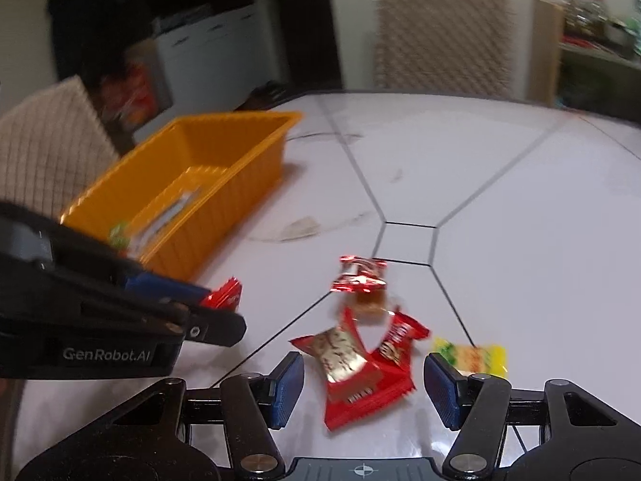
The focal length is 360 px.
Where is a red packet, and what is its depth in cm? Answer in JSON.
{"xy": [359, 389], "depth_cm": 17.9}
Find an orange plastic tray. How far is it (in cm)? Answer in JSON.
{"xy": [155, 173], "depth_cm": 37.9}
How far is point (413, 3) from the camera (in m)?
0.850
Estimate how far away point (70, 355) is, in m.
0.074
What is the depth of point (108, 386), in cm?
21.4
